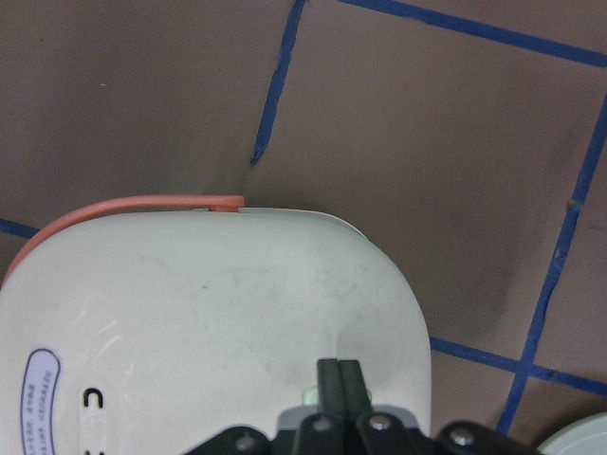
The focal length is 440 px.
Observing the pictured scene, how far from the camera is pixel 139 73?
1.131 feet

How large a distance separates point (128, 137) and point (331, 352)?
268 mm

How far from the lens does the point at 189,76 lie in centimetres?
34.3

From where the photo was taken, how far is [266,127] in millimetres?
342

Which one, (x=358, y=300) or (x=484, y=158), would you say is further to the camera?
(x=484, y=158)

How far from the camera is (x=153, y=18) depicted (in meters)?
0.340

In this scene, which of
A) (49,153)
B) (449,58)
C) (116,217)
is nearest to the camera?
(116,217)

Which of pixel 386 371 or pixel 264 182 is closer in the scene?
pixel 386 371

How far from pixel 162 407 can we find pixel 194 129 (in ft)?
0.767

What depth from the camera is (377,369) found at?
0.163 meters

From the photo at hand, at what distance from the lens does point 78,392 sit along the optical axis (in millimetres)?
168

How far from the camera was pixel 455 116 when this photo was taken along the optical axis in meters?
0.333

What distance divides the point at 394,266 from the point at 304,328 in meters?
0.046

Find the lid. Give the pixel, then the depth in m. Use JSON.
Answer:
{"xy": [219, 323], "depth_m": 0.163}

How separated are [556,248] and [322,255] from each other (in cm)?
25.1

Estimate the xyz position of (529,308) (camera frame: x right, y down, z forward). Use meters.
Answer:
(0.172, 0.066, 0.341)

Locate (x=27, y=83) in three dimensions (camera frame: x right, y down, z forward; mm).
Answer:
(-226, -113, 351)

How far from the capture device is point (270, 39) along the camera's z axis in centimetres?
33.6
